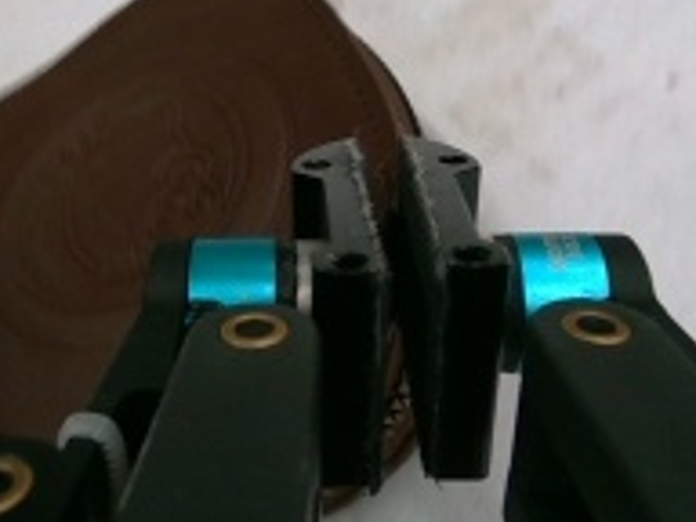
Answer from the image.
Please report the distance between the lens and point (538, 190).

About 15.3 centimetres

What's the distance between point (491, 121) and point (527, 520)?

About 10.2 centimetres

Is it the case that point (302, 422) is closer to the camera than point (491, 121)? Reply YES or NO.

YES

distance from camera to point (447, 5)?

About 18.5 centimetres

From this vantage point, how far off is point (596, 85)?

About 16.3 centimetres

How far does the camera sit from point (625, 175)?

About 15.0 centimetres

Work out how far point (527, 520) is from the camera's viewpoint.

About 7.9 centimetres

